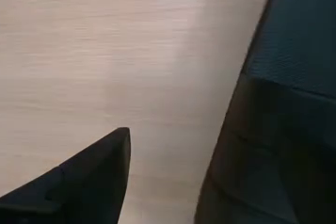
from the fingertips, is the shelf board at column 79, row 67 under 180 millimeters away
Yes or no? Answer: Yes.
